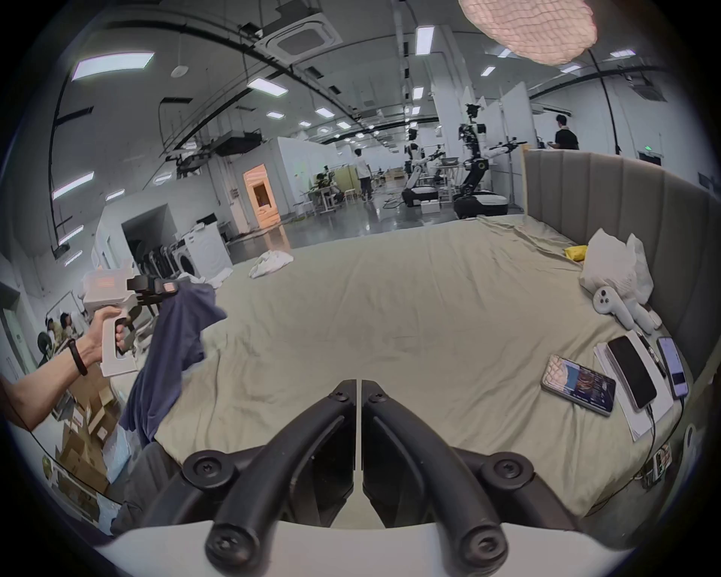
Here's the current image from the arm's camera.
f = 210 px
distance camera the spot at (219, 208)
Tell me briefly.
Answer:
About 634.3 cm from the camera.
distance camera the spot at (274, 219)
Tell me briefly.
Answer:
About 689.3 cm from the camera.
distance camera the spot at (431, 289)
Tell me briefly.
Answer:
About 52.8 cm from the camera.
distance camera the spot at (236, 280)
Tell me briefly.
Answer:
About 102.7 cm from the camera.
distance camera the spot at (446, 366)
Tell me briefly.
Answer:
About 32.9 cm from the camera.
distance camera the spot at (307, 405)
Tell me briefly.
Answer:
About 32.2 cm from the camera.
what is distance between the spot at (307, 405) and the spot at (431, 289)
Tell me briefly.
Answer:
Around 39.4 cm.
